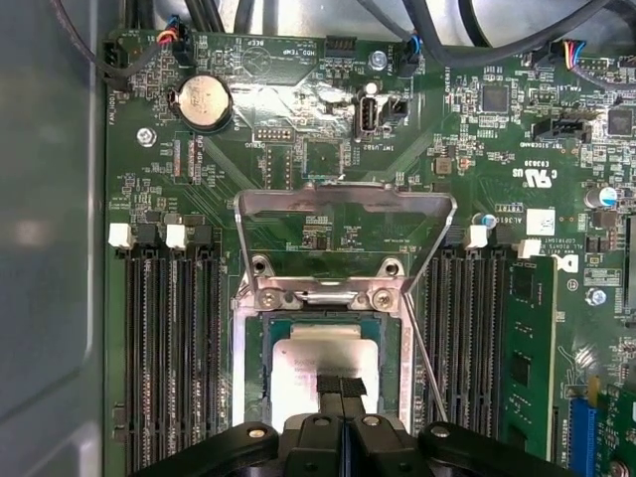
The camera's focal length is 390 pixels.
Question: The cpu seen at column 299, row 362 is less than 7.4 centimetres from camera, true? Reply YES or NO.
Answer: NO

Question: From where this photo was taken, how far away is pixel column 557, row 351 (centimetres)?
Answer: Roughly 17.5 centimetres

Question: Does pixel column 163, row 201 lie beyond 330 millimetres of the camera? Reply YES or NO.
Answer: NO

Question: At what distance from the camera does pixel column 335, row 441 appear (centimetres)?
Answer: Roughly 10.0 centimetres

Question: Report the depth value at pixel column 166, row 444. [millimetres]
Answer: Roughly 163 millimetres

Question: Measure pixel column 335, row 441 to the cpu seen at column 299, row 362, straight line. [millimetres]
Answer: Roughly 61 millimetres

